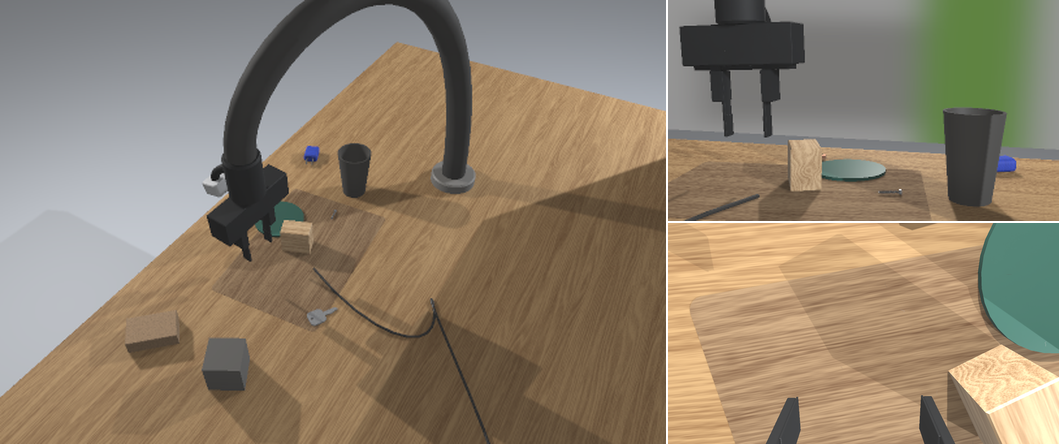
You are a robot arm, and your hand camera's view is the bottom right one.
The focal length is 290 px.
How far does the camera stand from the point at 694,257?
0.145m

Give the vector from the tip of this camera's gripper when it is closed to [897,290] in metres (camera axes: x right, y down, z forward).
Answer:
(0.020, -0.056, 0.037)

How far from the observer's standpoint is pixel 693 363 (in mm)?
159

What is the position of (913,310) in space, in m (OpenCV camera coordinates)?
(0.028, -0.013, 0.158)

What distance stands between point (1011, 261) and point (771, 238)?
0.125 m

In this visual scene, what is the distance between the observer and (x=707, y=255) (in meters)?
0.145

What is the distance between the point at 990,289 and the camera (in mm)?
154

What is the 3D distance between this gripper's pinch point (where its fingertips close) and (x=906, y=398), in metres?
0.061

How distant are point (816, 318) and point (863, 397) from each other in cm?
5.4

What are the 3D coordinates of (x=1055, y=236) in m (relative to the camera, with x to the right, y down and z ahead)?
(0.099, -0.050, 0.149)

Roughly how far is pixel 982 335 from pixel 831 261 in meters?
0.094

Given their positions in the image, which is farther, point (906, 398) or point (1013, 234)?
point (906, 398)

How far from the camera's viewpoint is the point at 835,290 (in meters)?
0.153

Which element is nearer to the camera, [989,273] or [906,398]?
[989,273]

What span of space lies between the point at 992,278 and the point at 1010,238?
0.022 meters

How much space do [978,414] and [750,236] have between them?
0.144 meters

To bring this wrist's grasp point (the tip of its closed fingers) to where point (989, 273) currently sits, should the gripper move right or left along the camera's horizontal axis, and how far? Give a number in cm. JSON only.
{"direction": "right", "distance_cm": 6.8}

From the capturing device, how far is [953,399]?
0.175 meters

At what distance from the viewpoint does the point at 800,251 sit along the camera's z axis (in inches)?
5.79

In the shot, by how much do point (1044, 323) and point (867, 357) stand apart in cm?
10.1

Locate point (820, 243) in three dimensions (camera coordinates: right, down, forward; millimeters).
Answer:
(-22, -46, 147)

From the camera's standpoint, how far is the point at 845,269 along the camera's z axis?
0.495 feet

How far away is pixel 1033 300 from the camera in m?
0.157
